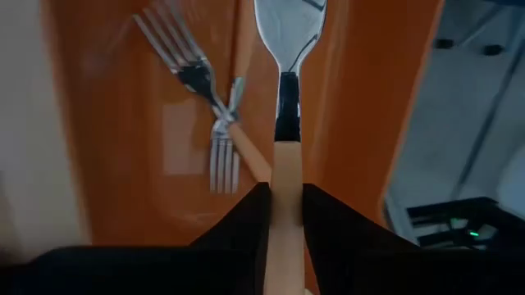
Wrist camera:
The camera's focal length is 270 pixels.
- Horizontally in the photo, is the path from the orange-handled fork near x=286, y=130 to the orange bin near x=370, y=123 to the right or to the left?
- Right.
- Which way does the orange bin near x=370, y=123 need to move relative to the camera to reach the orange-handled fork near x=286, y=130, farther or closer?
- Closer.
